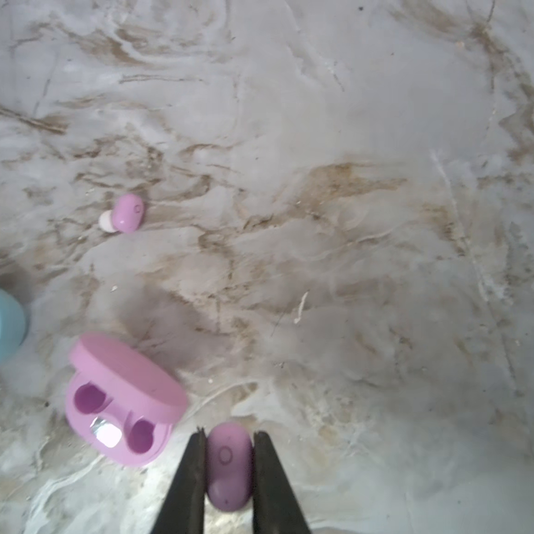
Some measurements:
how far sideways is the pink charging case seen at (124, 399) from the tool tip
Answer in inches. The lateral move that lines the hand up with the pink charging case seen at (124, 399) is 1.6in left.
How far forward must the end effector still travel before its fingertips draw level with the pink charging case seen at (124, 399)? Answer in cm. The gripper's remaining advance to be level with the pink charging case seen at (124, 399) is 3.1cm.
